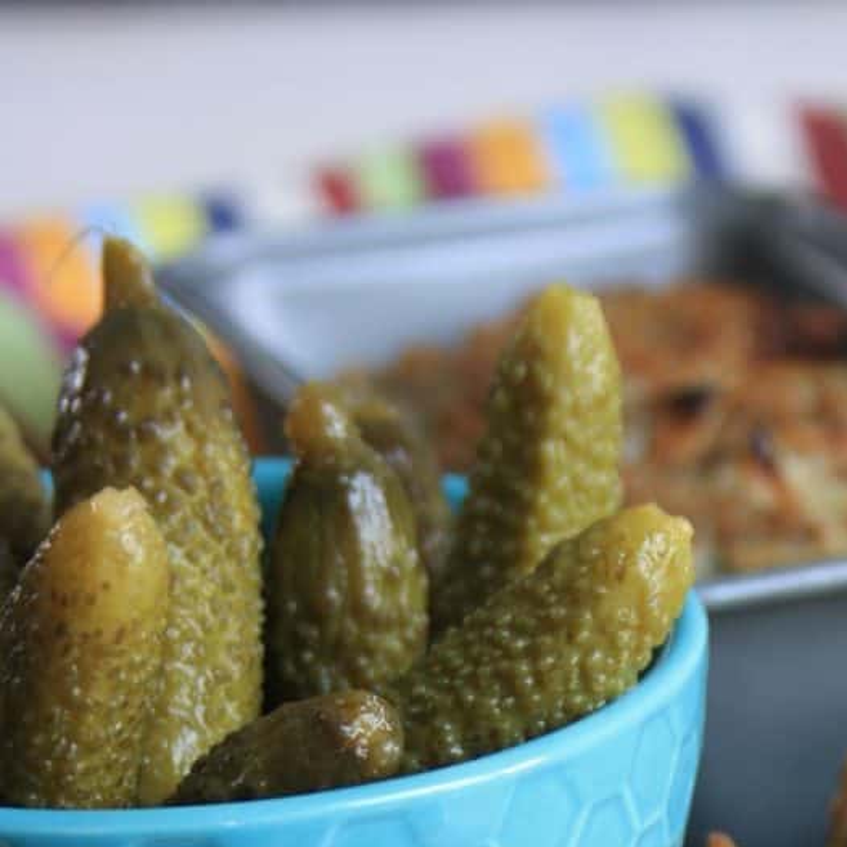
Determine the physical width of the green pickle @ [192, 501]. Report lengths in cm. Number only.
2.5
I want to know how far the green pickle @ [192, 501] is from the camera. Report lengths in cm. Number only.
41.8
